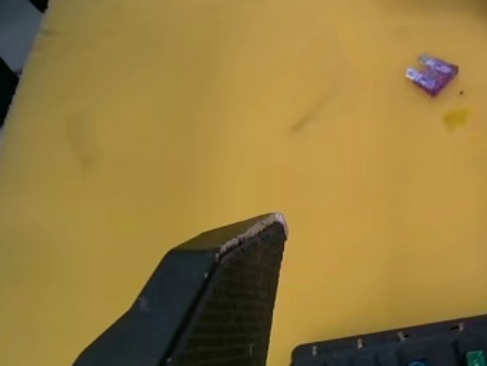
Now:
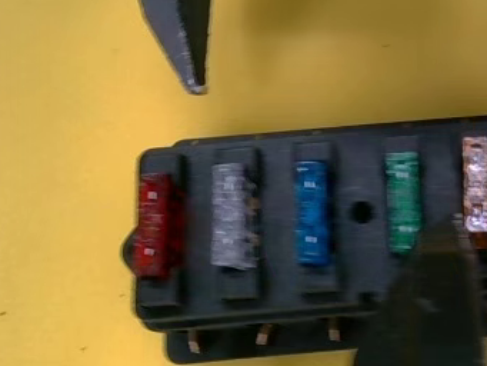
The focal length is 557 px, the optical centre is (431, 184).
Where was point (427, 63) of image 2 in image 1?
[463, 270]
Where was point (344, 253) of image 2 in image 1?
out of view
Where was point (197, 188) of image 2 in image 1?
out of view
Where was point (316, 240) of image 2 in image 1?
out of view
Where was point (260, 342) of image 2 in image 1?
out of view
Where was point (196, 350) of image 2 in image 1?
out of view
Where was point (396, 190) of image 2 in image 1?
out of view
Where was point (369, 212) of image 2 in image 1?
out of view
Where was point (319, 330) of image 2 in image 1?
out of view
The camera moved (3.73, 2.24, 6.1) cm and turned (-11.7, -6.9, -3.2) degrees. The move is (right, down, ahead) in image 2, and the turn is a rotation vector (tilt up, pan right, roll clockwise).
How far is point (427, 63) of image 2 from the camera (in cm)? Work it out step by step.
Same point in image 1: (463, 270)
Lens distortion: small
Without the rotation = (463, 270) rotated by (11.7, 6.9, 3.2) degrees = (529, 159)
Disparity in x = 529 − 427 = 102 px
Pixels from centre = 529 − 431 = 98 px
Depth = (focal length × move right − pixels from centre × move ahead) / disparity = (557 × 3.73 − 98 × 6.1) / 102 = (2077.61 − 597.8) / 102 = 1479.81 / 102 = 14.5 cm
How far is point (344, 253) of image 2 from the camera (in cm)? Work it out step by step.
Same point in image 1: out of view, so can't triangulate
Depth ≈ 10.8 cm
